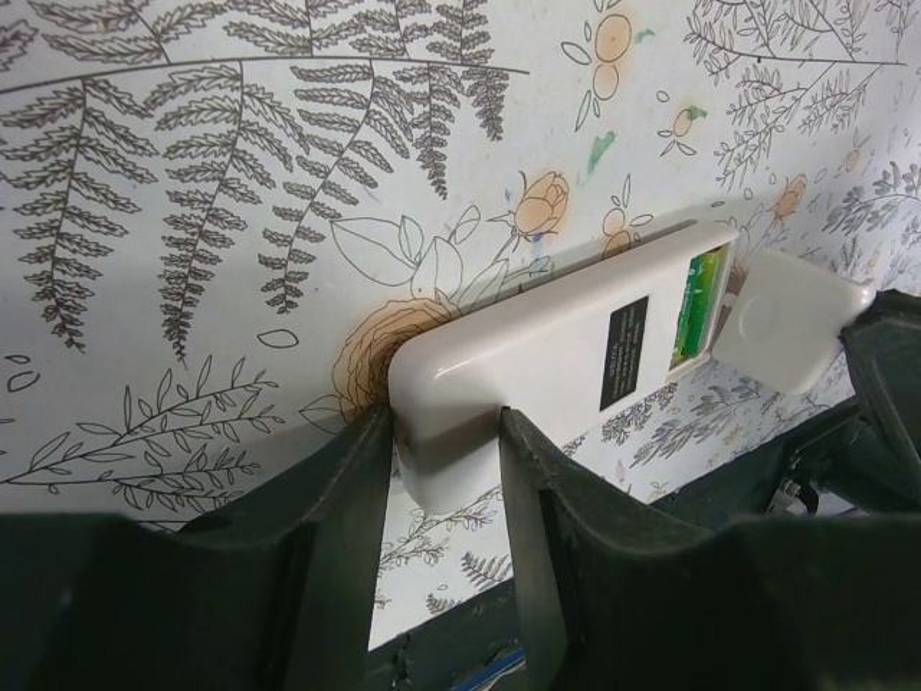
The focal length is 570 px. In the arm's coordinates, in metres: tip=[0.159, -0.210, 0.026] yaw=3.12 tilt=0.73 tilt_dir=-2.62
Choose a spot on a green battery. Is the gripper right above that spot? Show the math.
Green battery: at (705, 287)
Where the gripper would land: (443, 418)
Offset right in the image ~ 0.105 m
Offset up in the image ~ 0.013 m
Image right, in the arm's axes = (cos(yaw), sin(yaw)) = (cos(3.12), sin(3.12)) = (-1.000, 0.022)
Image up, in the arm's axes = (-sin(yaw), cos(yaw)) = (-0.022, -1.000)
Move = offset right * image right + offset up * image up = 0.105 * (-1.000, 0.022) + 0.013 * (-0.022, -1.000) = (-0.105, -0.011) m
New position = tip + move = (0.159, -0.210) + (-0.105, -0.011) = (0.054, -0.221) m
Length of the move = sqrt((-0.105)**2 + (-0.011)**2) = 0.106 m
Lined up (within 0.02 m)? 0.106 >= 0.02, so no
